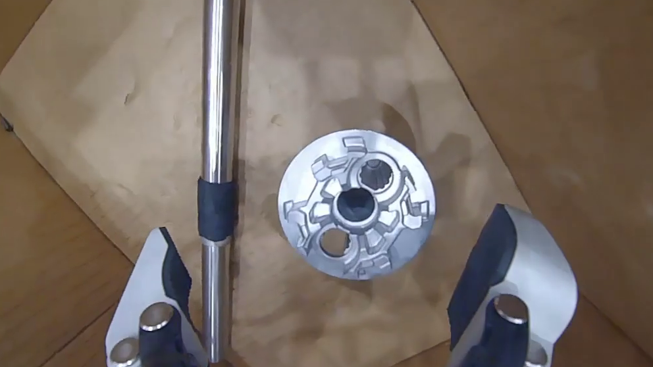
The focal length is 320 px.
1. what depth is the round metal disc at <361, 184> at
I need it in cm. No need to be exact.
It's 12 centimetres away.
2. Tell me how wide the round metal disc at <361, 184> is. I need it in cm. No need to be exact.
Probably around 6 centimetres.
